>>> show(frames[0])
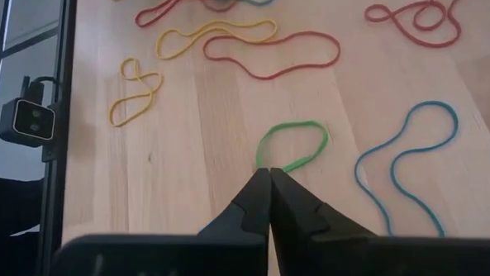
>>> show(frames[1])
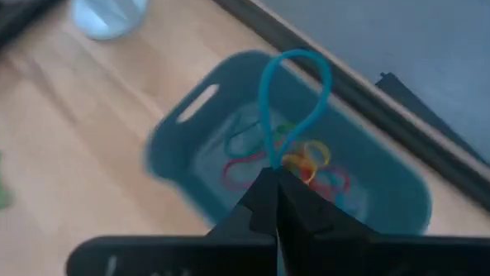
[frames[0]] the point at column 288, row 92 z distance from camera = 25.8cm.
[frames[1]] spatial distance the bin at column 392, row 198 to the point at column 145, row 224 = 23.9cm.
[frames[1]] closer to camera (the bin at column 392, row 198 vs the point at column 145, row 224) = The bin at column 392, row 198.
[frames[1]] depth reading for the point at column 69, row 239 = 27.9cm.
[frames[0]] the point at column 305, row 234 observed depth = 6.3cm.
